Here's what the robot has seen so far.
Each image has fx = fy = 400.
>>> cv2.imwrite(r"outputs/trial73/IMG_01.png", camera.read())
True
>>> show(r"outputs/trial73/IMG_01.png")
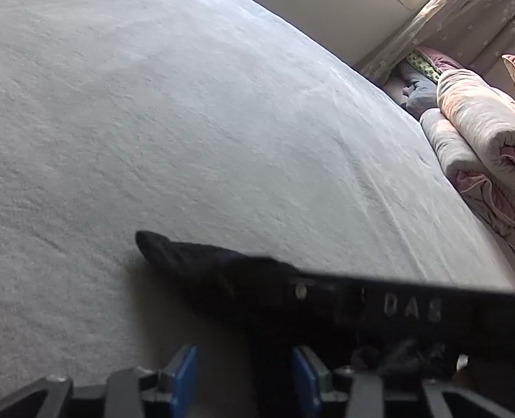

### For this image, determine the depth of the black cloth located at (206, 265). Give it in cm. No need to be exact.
About 18 centimeters

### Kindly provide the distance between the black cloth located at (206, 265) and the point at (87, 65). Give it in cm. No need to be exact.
About 22 centimeters

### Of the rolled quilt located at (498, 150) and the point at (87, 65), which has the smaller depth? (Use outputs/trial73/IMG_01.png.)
The point at (87, 65)

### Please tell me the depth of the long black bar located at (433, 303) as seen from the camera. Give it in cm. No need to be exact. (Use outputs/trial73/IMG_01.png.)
About 11 centimeters

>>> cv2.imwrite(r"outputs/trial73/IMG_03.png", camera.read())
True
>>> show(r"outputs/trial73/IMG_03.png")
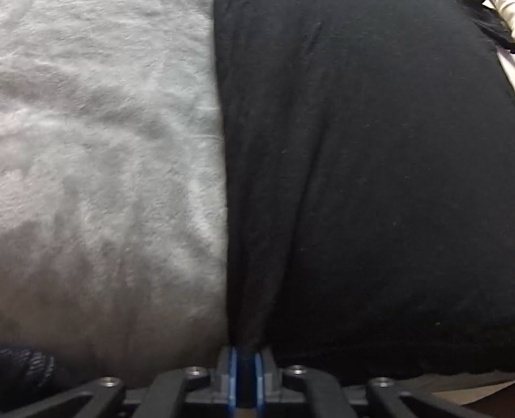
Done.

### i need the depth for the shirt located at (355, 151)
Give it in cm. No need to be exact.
About 22 centimeters

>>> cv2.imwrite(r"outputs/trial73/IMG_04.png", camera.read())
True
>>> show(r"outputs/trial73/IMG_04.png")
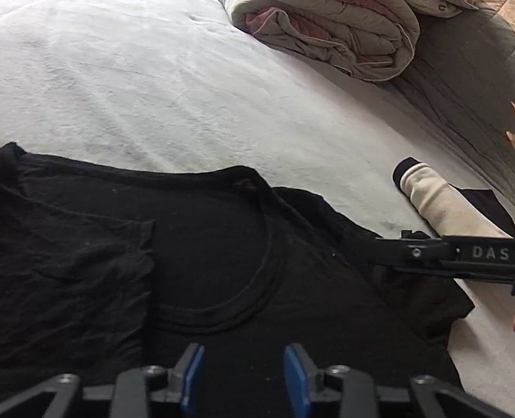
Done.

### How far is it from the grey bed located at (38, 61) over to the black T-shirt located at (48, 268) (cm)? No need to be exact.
About 31 centimeters

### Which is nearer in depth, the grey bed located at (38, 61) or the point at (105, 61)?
The grey bed located at (38, 61)

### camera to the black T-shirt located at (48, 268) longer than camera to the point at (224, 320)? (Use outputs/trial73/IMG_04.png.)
No

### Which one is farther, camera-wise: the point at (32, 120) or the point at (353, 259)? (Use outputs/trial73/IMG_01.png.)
The point at (353, 259)

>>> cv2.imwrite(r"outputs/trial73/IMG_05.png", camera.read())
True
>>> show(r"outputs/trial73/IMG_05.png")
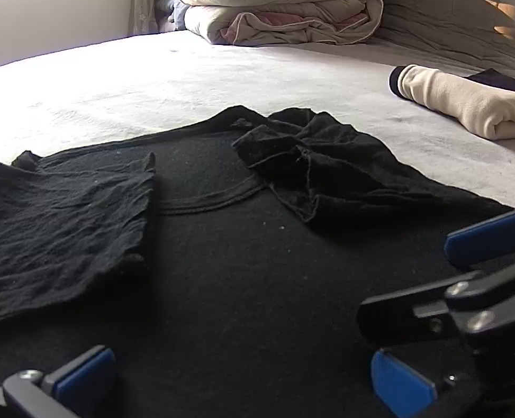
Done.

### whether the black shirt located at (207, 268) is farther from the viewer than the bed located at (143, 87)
No

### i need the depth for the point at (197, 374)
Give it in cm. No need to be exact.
About 13 centimeters

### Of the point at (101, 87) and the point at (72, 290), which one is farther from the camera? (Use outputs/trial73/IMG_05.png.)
The point at (101, 87)

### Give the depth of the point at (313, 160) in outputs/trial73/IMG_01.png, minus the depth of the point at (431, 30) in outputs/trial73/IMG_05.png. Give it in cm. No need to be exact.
-53 centimeters

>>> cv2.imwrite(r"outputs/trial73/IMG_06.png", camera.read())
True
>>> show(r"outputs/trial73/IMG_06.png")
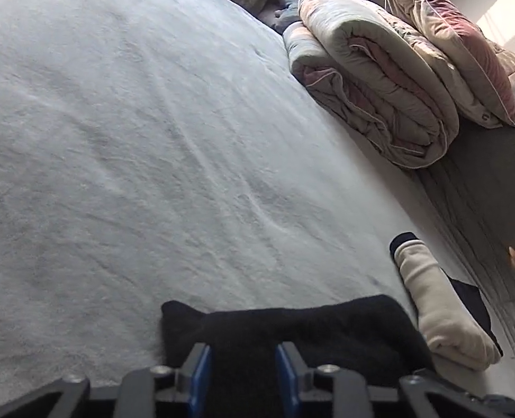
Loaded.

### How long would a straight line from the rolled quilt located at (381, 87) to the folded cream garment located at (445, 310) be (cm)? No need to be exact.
About 68 centimeters

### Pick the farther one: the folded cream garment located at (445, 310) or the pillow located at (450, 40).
The pillow

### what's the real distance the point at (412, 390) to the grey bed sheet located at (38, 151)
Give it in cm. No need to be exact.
About 24 centimeters

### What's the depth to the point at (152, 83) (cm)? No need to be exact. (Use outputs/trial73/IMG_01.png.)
About 34 centimeters

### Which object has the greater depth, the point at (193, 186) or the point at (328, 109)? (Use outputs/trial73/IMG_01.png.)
The point at (328, 109)

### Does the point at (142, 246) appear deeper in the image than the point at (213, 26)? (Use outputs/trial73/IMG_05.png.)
No

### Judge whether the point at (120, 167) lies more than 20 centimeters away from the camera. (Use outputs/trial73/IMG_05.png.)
Yes

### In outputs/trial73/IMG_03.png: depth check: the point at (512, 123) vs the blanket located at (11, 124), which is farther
The point at (512, 123)

